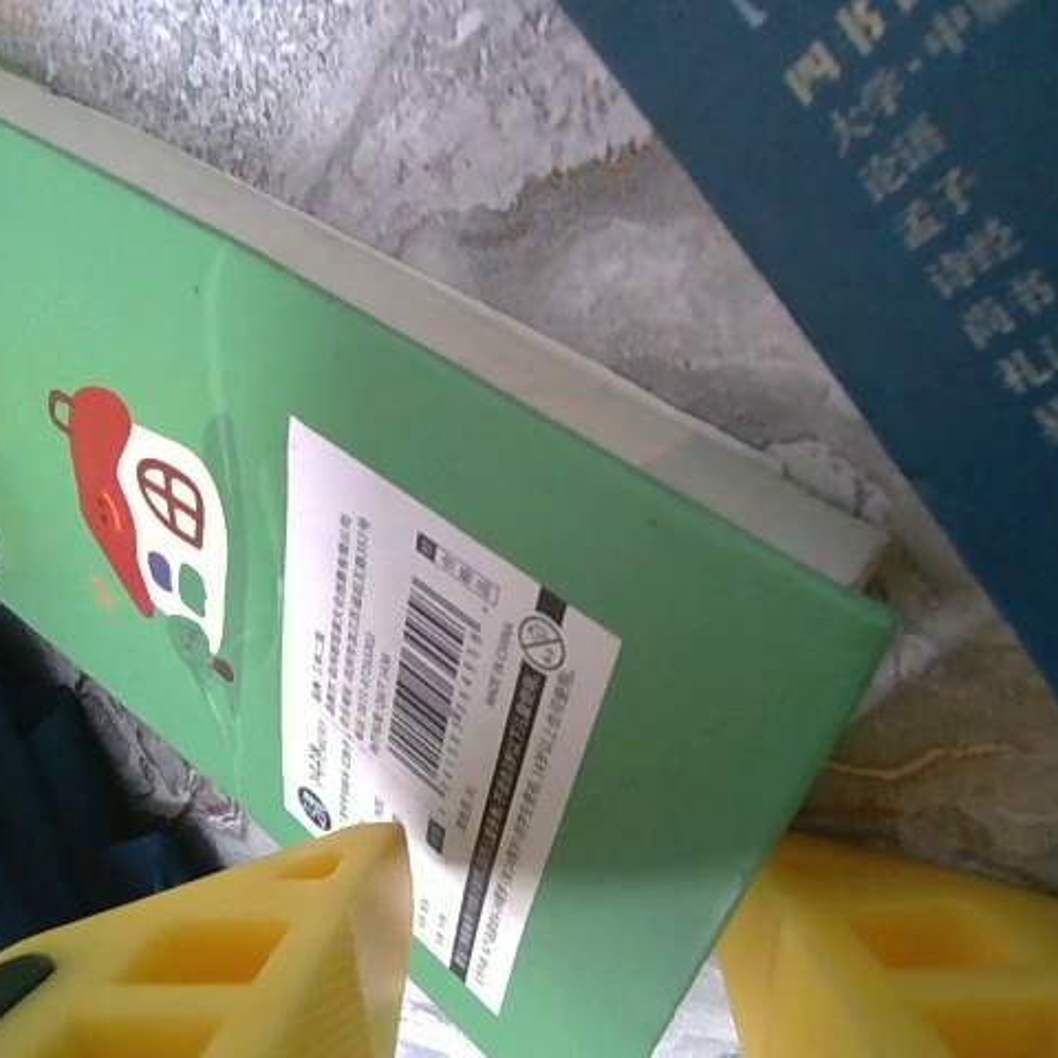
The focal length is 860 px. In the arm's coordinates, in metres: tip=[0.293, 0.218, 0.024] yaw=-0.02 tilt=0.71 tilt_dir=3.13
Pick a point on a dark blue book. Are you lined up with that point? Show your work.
Dark blue book: at (1037, 289)
Where the gripper would land if lowered straight down: (564, 854)
Error right in the picture ~ 0.032 m
Error up in the picture ~ 0.063 m
Picture right, in the arm's axes = (cos(yaw), sin(yaw)) = (cos(-0.02), sin(-0.02)) = (1.000, -0.020)
Picture up, in the arm's axes = (-sin(yaw), cos(yaw)) = (0.020, 1.000)
Move = error right * picture right + error up * picture up = 0.032 * (1.000, -0.020) + 0.063 * (0.020, 1.000) = (0.033, 0.062) m
Goal = tip + move = (0.293, 0.218) + (0.033, 0.062) = (0.326, 0.280) m
Length of the move = sqrt(0.033**2 + 0.062**2) = 0.070 m
Lined up (within 0.02 m)? 0.070 >= 0.02, so no
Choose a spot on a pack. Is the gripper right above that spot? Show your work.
Pack: at (400, 441)
Where the gripper would land if lowered straight down: (564, 854)
Error right in the picture ~ -0.015 m
Error up in the picture ~ 0.046 m
Picture right, in the arm's axes = (cos(yaw), sin(yaw)) = (cos(-0.02), sin(-0.02)) = (1.000, -0.020)
Picture up, in the arm's axes = (-sin(yaw), cos(yaw)) = (0.020, 1.000)
Move = error right * picture right + error up * picture up = -0.015 * (1.000, -0.020) + 0.046 * (0.020, 1.000) = (-0.014, 0.046) m
Goal = tip + move = (0.293, 0.218) + (-0.014, 0.046) = (0.279, 0.264) m
Length of the move = sqrt((-0.014)**2 + 0.046**2) = 0.048 m
Lined up (within 0.02 m)? 0.048 >= 0.02, so no
